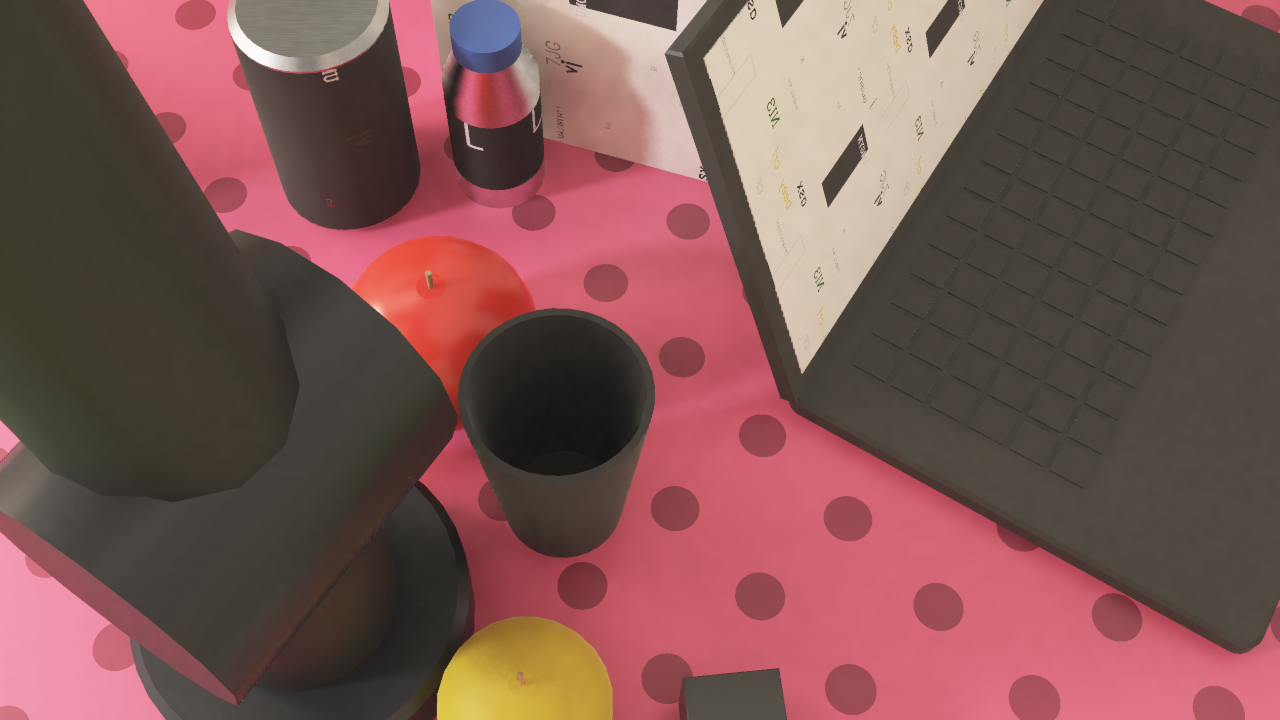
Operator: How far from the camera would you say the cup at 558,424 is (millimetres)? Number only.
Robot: 601
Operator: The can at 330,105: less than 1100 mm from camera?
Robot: yes
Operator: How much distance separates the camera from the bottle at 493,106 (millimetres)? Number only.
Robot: 619
